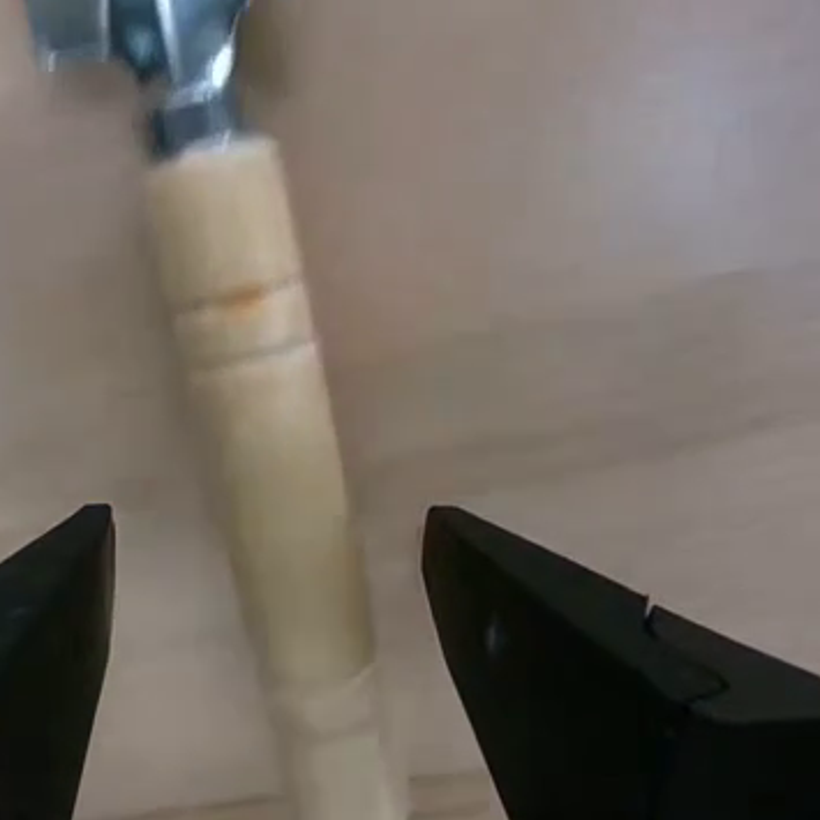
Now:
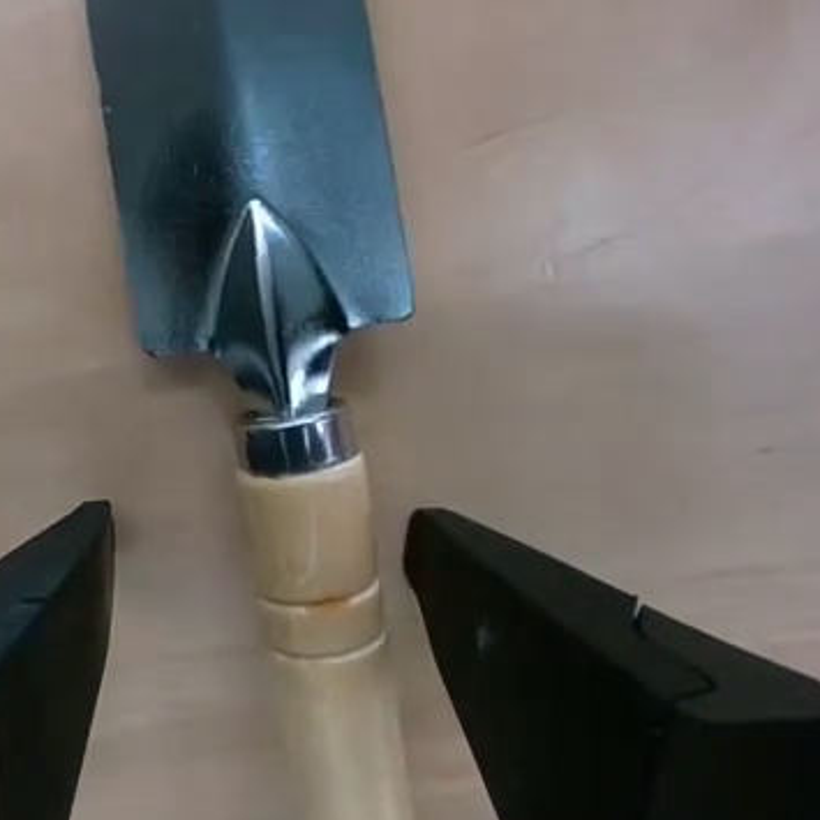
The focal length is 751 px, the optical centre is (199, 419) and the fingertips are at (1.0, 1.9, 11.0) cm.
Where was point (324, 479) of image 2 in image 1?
[219, 162]
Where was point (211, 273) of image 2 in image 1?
out of view
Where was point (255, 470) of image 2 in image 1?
[154, 164]
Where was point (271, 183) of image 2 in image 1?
out of view
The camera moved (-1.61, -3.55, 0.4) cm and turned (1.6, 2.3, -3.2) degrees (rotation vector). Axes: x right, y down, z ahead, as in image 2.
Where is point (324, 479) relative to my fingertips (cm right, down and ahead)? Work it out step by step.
In image 1: (219, 162)
Lens distortion: small
Without the rotation = (219, 162) rotated by (-1.6, -2.3, 3.2) degrees = (202, 186)
Disparity in y = 186 - 479 = -293 px
Pixels from centre = 186 - 419 = -233 px
Depth = (focal length × move down - pixels from centre × move ahead) / disparity = (751 × (-3.55) - (-233) × 0.4) / (-293) = (-2666.05 - (-93.2)) / (-293) = -2572.85 / (-293) = 8.8 cm
Right of the camera = (x - centre x) × depth / focal length = (324 - 199) × 8.8 / 751 = 1.5 cm
Down from the camera = (y - centre y) × depth / focal length = (479 - 419) × 8.8 / 751 = 0.7 cm
From the fingertips = (right, down, depth) - fingertips = (1.5, 0.7, 8.8) - (1.0, 1.9, 11.0) = (0.5, -1.2, -2.2) cm
Between the fingers? no
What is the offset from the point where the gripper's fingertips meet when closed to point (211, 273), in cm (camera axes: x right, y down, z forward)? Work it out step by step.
In image 1: out of view, so can't triangulate
Estimated depth ≈ 9.7 cm
Right of the camera = (x - centre x) × depth / focal length = (211 - 199) × 9.7 / 751 = 0.2 cm
Down from the camera = (y - centre y) × depth / focal length = (273 - 419) × 9.7 / 751 = -1.9 cm
From the fingertips = (right, down, depth) - fingertips = (0.2, -1.9, 9.7) - (1.0, 1.9, 11.0) = (-0.8, -3.8, -1.3) cm
Between the fingers? no
